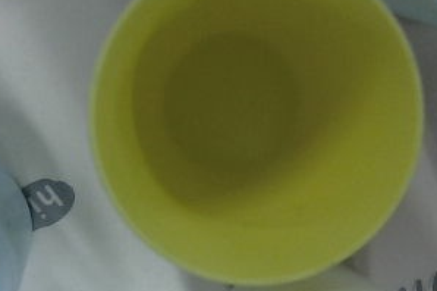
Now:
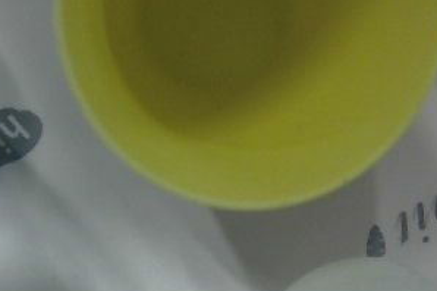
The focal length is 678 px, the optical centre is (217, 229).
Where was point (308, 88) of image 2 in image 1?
[311, 175]
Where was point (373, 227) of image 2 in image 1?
out of view
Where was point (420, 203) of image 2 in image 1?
[418, 280]
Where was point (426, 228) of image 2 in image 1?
out of view
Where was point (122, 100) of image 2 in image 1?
[145, 181]
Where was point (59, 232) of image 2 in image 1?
out of view
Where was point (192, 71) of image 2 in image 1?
[211, 153]
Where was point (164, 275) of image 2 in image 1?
out of view
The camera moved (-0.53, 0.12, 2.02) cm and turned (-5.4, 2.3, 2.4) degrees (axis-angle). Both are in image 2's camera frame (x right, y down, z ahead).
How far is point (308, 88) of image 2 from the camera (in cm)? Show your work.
In image 1: (311, 175)
Lens distortion: small
Without the rotation = (311, 175) rotated by (5.4, -2.3, -2.4) degrees = (281, 107)
Parallax in x = 281 - 308 = -27 px
Pixels from centre = 281 - 217 = 64 px
Depth = (focal length · move right - pixels from centre · move ahead) / parallax = (678 · (-0.53) - 64 · 2.02) / (-27) = (-359.34 - 129.28) / (-27) = -488.62 / (-27) = 18.1 cm
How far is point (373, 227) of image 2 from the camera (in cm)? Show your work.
In image 1: out of view, so can't triangulate
Estimated depth ≈ 23.1 cm
